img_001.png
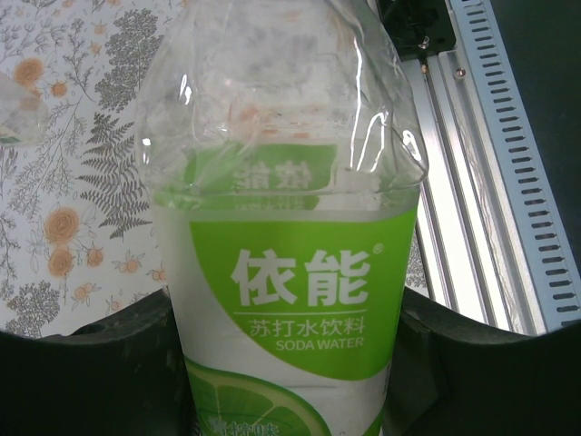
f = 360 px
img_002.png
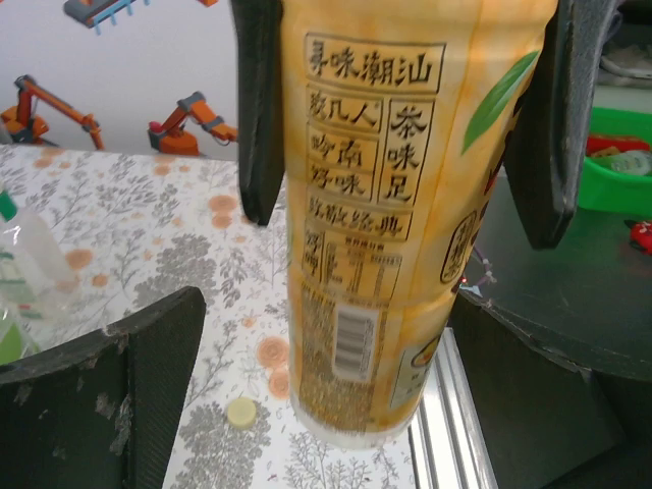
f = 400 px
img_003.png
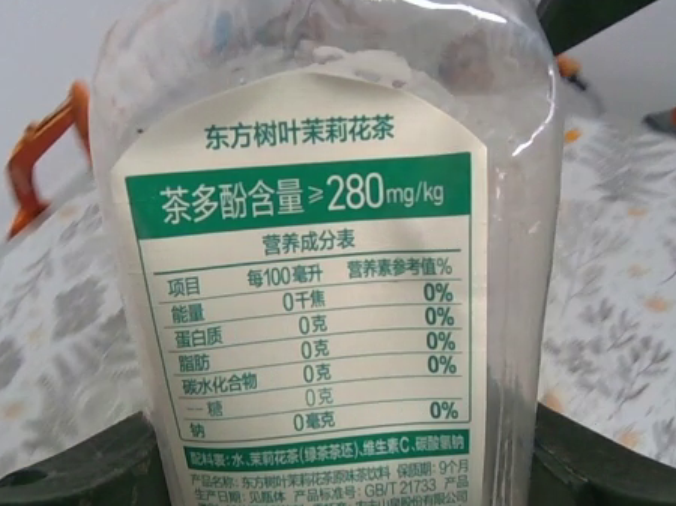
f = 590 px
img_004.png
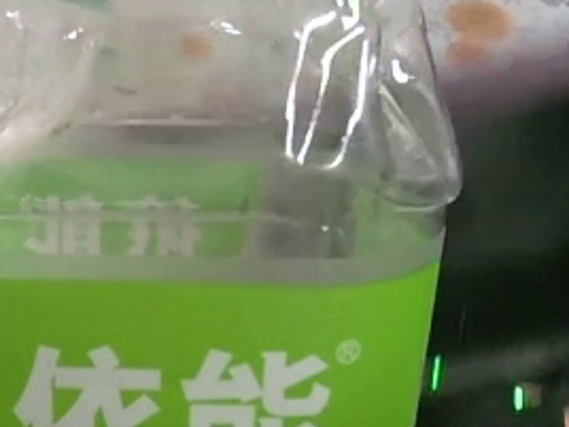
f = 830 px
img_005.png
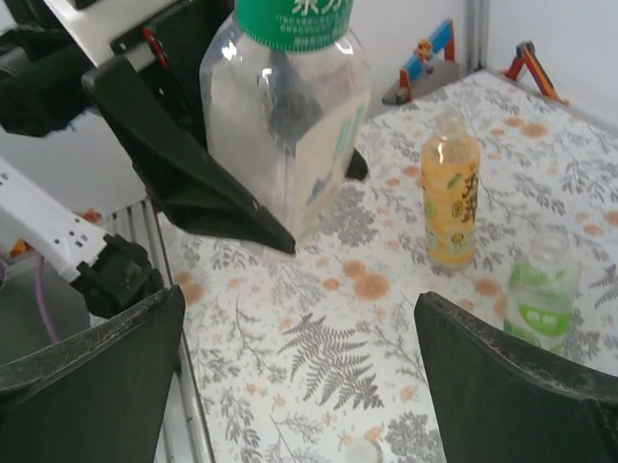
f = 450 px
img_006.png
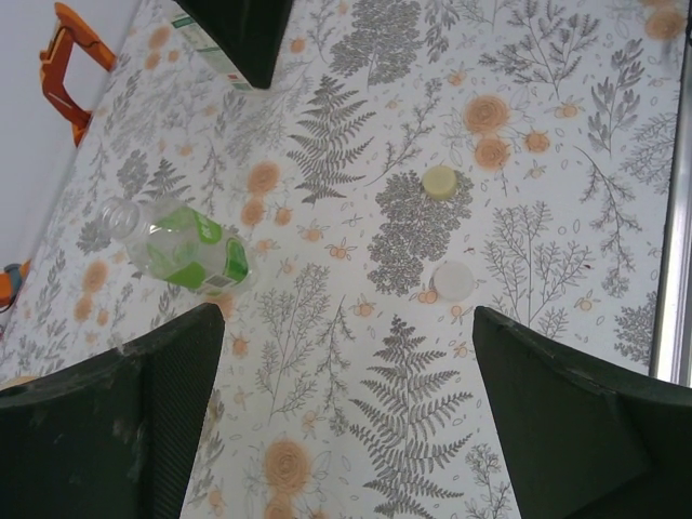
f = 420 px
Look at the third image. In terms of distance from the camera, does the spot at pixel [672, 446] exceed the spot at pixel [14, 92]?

no

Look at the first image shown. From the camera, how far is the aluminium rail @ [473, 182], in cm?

Looks like 34.8cm.

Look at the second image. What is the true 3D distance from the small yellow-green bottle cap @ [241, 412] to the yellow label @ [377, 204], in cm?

It comes to 37.7cm.

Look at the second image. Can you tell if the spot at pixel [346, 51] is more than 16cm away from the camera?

no

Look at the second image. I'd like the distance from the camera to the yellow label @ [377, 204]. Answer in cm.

9.3cm.

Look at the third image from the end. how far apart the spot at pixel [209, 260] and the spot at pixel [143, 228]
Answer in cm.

Close to 0.6cm.

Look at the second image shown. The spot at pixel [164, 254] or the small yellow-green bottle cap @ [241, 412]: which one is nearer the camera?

Closer: the small yellow-green bottle cap @ [241, 412]

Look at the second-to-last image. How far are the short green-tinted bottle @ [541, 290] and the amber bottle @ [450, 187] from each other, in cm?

Roughly 14.2cm.

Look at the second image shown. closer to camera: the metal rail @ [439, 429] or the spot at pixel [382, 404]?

That's the spot at pixel [382, 404].

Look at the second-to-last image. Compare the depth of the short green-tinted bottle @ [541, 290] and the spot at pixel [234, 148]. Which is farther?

The short green-tinted bottle @ [541, 290].

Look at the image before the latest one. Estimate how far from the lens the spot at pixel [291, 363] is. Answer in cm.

Close to 54.2cm.

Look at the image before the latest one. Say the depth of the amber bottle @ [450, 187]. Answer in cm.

That's 48.6cm.

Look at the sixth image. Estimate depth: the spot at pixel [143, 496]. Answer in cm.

Maybe 9.5cm.

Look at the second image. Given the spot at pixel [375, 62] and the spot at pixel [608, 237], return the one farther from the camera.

the spot at pixel [608, 237]

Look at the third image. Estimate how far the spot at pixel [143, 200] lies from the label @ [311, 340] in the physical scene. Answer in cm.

About 2.6cm.

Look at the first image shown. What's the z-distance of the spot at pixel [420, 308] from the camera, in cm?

9.0cm, roughly.

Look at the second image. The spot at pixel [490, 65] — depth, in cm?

Close to 7.5cm.

